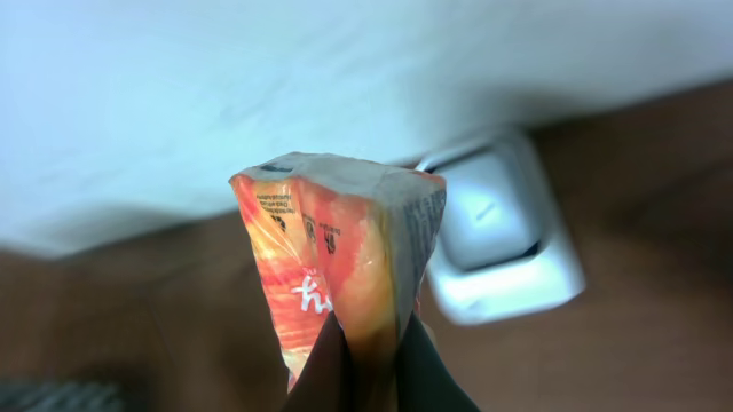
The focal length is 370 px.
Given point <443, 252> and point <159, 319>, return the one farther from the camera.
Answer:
Point <159, 319>
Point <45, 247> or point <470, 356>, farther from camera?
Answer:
Point <45, 247>
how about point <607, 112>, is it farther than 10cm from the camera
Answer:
Yep
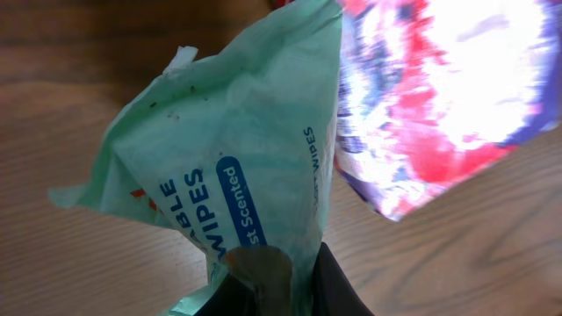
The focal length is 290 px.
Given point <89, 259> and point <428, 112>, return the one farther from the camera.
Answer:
Point <89, 259>
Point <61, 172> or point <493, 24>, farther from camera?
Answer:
Point <61, 172>
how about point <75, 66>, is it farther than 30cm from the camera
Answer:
Nope
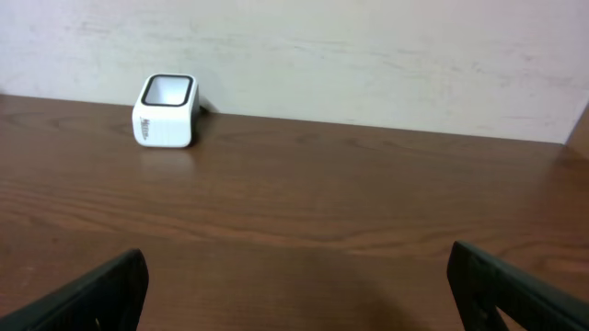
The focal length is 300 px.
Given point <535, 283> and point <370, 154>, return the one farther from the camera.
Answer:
Point <370, 154>
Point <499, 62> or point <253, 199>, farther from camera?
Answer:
Point <499, 62>
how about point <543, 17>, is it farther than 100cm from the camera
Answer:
Nope
